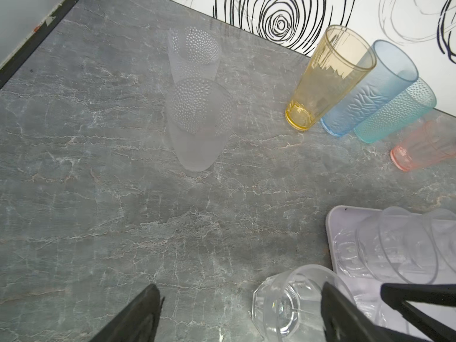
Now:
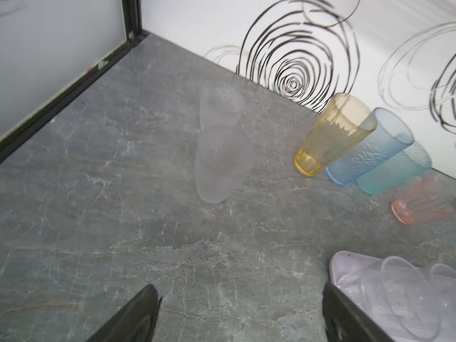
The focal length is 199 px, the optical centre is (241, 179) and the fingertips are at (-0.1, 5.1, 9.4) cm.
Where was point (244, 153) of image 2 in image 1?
[225, 111]
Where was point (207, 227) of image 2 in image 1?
[194, 197]
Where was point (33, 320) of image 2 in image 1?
[18, 311]
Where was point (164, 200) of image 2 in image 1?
[143, 173]
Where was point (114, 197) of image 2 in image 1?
[87, 175]
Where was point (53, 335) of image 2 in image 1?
[43, 322]
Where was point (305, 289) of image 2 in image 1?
[301, 247]
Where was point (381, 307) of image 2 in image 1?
[378, 257]
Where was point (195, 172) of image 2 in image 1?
[172, 138]
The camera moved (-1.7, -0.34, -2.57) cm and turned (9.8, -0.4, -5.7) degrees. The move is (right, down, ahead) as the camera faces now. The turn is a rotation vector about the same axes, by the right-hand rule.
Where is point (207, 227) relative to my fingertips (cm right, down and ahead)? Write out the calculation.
Same point in image 1: (194, 197)
Lens distortion: small
Without the rotation = (194, 197) rotated by (-9.8, 0.4, 5.7) degrees = (191, 227)
Shift in x = 191 − 207 = -16 px
Pixels from centre = 191 − 241 = -50 px
Depth = (focal length × move right − pixels from centre × move ahead) ÷ shift = (199 × (-1.7) − (-50) × (-2.57)) ÷ (-16) = (-338.3 − 128.5) ÷ (-16) = -466.8 ÷ (-16) = 29.2 cm
Right of the camera ≈ -5.0 cm
Down from the camera ≈ 6.5 cm
Offset = (right, down, depth) − fingertips = (-5.0, 6.5, 29.2) − (-0.1, 5.1, 9.4) = (-4.9, 1.4, 19.8) cm
Between the fingers? no
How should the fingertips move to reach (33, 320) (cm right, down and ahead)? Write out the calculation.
Same point in image 1: (18, 311)
Lens distortion: small
Without the rotation = (18, 311) rotated by (-9.8, 0.4, 5.7) degrees = (-23, 338)
Shift in x = -23 − 33 = -56 px
Pixels from centre = -23 − 241 = -264 px
Depth = (focal length × move right − pixels from centre × move ahead) ÷ shift = (199 × (-1.7) − (-264) × (-2.57)) ÷ (-56) = (-338.3 − 678.48) ÷ (-56) = -1016.78 ÷ (-56) = 18.2 cm
Right of the camera ≈ -19.1 cm
Down from the camera ≈ 12.0 cm
Offset = (right, down, depth) − fingertips = (-19.1, 12.0, 18.2) − (-0.1, 5.1, 9.4) = (-19.0, 6.9, 8.8) cm
Between the fingers? no
